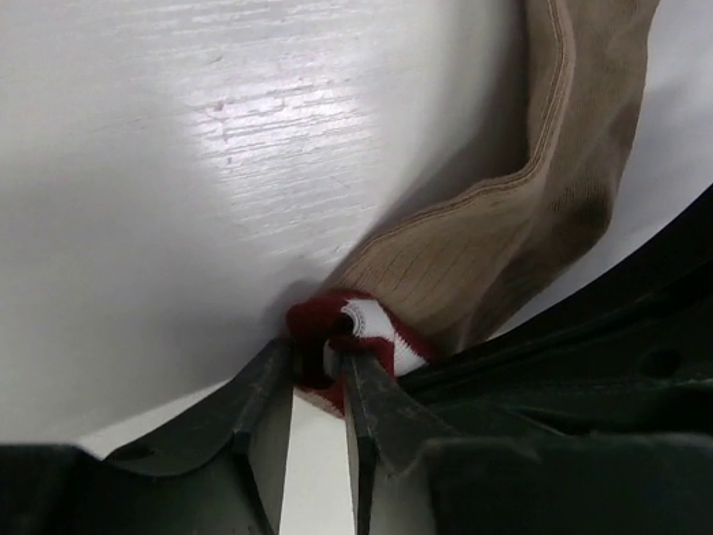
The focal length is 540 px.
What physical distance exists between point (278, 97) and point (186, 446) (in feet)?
0.239

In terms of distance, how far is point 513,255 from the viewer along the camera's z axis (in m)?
0.172

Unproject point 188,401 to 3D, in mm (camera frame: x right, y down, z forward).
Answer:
(-46, 36, 142)

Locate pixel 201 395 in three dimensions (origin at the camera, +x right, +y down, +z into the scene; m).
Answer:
(-0.043, 0.035, 0.143)

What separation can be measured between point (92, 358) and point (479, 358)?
105mm

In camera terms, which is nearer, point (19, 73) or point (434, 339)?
point (19, 73)

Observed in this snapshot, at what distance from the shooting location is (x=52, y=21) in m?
0.086

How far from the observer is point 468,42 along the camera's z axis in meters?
0.131

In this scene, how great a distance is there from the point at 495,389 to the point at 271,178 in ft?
0.279

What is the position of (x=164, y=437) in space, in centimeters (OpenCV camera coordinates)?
(-2.9, 2.6, 7.9)

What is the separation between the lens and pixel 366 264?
0.486 ft

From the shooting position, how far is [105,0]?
89mm

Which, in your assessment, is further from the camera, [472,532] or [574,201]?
[574,201]

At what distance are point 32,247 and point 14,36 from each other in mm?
38

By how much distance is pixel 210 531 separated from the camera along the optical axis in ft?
0.218

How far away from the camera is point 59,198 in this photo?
0.328ft

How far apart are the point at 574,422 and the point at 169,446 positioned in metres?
0.121

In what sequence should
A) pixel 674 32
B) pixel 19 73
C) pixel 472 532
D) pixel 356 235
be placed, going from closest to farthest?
pixel 472 532 < pixel 19 73 < pixel 356 235 < pixel 674 32

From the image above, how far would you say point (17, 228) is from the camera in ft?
0.323

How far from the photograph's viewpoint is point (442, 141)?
0.142 metres

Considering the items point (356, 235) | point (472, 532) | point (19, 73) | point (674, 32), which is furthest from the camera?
point (674, 32)

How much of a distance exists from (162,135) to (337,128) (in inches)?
1.55

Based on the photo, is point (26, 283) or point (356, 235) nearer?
point (26, 283)
